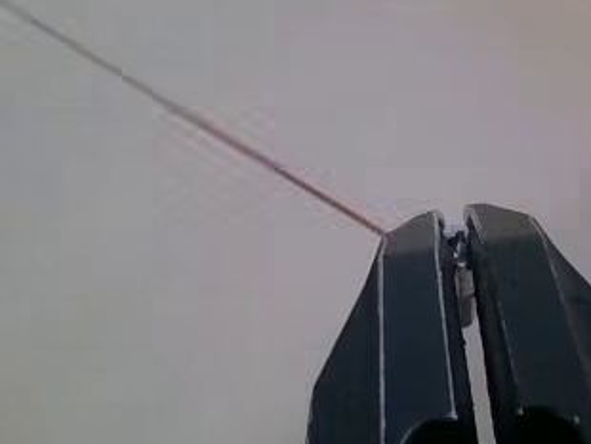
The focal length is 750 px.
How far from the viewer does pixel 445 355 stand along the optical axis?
69 mm

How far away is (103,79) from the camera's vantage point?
1.037 feet

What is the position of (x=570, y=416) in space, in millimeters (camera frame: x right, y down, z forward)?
(23, 16, 61)

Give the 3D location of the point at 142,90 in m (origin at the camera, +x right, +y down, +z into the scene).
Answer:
(-0.060, -0.053, 0.306)

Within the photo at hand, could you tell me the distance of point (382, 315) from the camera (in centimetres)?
7.6

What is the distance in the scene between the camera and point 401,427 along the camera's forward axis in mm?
64

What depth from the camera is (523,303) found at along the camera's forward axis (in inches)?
2.83

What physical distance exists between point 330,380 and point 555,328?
2.2 centimetres

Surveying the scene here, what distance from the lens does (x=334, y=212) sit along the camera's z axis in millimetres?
243

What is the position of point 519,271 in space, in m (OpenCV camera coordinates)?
(0.024, 0.005, 0.076)

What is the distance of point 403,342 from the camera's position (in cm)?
7.2

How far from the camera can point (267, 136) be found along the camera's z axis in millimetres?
274

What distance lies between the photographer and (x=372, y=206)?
0.792ft
